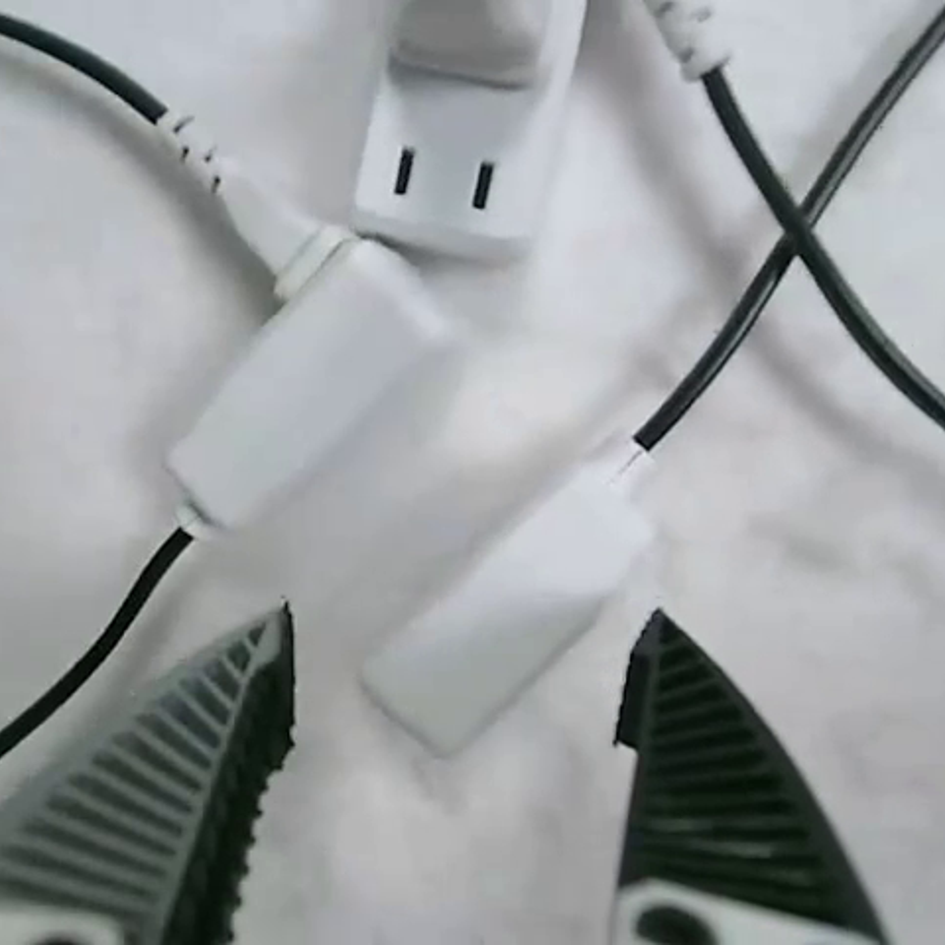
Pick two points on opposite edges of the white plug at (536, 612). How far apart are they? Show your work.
True size ≈ 2.0 cm
Edge pixels: (482, 554), (568, 646)
Size in pixels = √((568 - 482)² + (646 - 554)²) = 126 px
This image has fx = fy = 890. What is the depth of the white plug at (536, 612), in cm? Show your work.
Depth = focal length · true size / size in pixels = 890 · 2.0 / 126 = 14.1 cm
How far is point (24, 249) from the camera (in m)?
0.167
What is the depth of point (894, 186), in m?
0.139
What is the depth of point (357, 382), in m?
0.140
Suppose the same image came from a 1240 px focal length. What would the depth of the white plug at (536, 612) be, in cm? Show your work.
Depth = focal length · true size / size in pixels = 1240 · 2.0 / 126 = 19.7 cm
